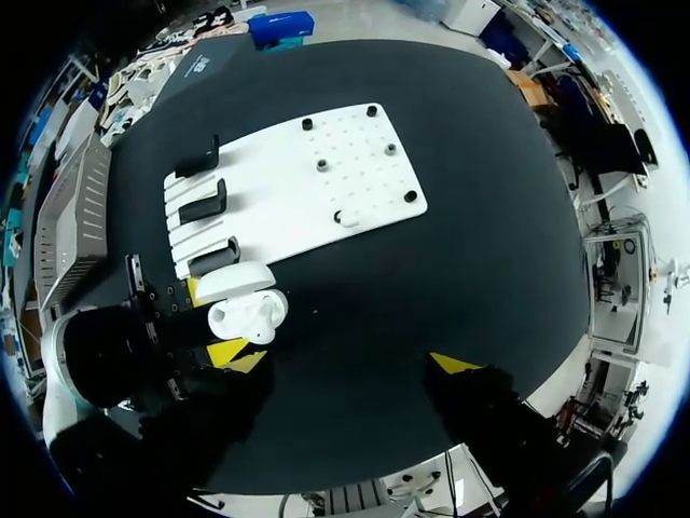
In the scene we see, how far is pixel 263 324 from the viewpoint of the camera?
11.3 centimetres

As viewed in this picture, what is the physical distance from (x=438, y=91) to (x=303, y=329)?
391mm

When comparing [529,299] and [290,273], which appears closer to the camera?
[290,273]

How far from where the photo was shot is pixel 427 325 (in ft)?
0.810

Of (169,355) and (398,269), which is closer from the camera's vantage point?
(169,355)

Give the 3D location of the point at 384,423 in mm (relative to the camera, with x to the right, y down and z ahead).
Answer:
(45, 196, 243)

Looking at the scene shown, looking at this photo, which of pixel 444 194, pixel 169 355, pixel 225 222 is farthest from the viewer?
pixel 444 194

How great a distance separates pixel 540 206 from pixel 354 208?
32.0 centimetres

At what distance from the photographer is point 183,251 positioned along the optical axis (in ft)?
0.694

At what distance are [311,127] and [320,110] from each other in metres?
0.041

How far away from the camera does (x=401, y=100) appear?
0.805 feet

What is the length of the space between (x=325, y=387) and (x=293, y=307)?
101 mm

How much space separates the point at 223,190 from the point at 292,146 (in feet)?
0.310

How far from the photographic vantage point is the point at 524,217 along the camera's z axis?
26.4 cm

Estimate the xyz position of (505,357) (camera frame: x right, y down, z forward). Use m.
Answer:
(0.229, 0.128, 0.261)

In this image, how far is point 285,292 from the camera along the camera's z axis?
0.232m

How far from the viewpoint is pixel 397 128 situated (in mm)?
244

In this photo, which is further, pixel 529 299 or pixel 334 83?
pixel 529 299

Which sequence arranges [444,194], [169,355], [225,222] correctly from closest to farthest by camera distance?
[169,355] → [225,222] → [444,194]

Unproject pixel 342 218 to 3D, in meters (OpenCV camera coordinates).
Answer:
(-0.006, -0.047, 0.199)

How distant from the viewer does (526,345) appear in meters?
0.266

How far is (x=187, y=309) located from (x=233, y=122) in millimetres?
248

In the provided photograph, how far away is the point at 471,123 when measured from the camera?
256mm
